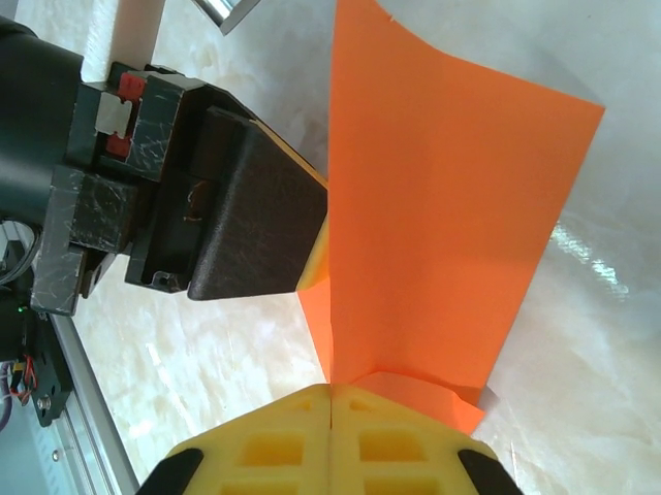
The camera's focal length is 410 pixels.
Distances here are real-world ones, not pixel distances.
<question>Between the point at x=626, y=278 and the point at x=298, y=384, how far is it? Tell me briefly.</question>
<answer>138mm or so.</answer>
<question>Work out how far the point at x=626, y=278 is from the camera's viewpoint. Tell me briefly.</question>
<answer>Estimated at 117mm.</answer>
<question>how far between the point at x=362, y=441 and the point at x=389, y=358
Tell me briefly.</question>
<answer>It's about 86mm.</answer>
